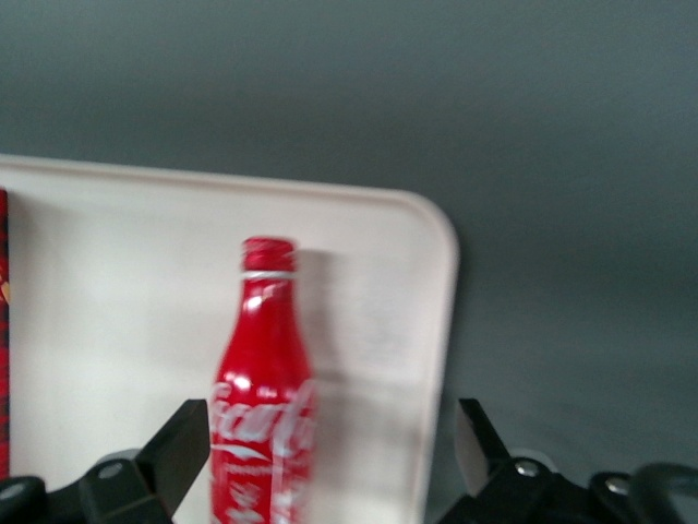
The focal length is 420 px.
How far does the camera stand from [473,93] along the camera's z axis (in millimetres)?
238

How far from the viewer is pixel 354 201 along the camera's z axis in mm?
246

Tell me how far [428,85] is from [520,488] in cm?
21.6

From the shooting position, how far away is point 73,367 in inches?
10.77

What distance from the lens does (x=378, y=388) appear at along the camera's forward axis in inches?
9.25

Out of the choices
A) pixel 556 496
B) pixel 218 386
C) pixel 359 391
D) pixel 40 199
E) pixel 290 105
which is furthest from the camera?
pixel 40 199

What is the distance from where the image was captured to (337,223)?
9.70 inches

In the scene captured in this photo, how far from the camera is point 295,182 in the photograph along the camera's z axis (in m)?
0.254

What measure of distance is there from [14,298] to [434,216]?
0.936ft

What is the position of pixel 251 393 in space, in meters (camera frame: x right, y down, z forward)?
(-0.047, 0.060, 0.191)

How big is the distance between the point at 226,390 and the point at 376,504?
0.357 ft

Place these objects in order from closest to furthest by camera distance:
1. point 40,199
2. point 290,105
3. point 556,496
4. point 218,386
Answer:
point 556,496 < point 218,386 < point 290,105 < point 40,199

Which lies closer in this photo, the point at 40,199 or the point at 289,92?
the point at 289,92

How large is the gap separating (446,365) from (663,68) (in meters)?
0.195

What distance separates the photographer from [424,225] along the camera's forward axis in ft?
0.775

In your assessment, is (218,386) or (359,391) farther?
(359,391)

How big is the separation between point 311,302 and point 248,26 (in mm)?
182

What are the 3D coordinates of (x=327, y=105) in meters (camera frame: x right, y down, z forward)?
(-0.016, -0.095, 0.254)

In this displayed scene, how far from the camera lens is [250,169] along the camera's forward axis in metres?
0.261

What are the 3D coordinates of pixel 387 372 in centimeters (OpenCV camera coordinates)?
(1.9, 6.1, 23.5)

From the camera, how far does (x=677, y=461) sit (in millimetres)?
204

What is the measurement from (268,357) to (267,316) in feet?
0.066

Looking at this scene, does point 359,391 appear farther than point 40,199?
No
